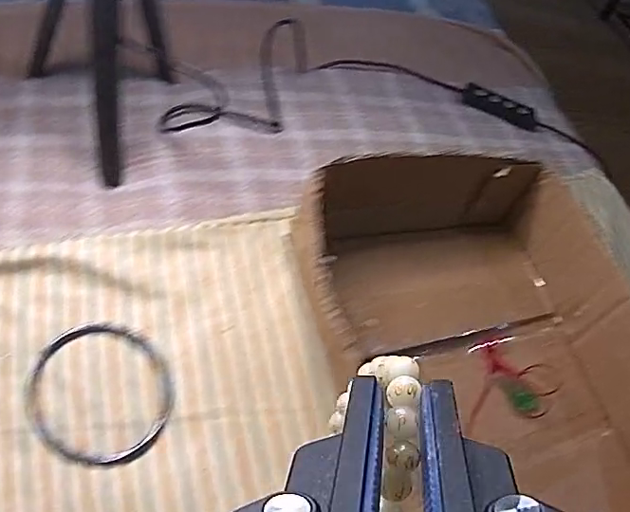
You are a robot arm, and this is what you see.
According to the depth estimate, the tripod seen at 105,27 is 30.0 cm from the camera.
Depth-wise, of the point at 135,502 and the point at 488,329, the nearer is the point at 135,502.
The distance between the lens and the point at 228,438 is 26.4 cm.
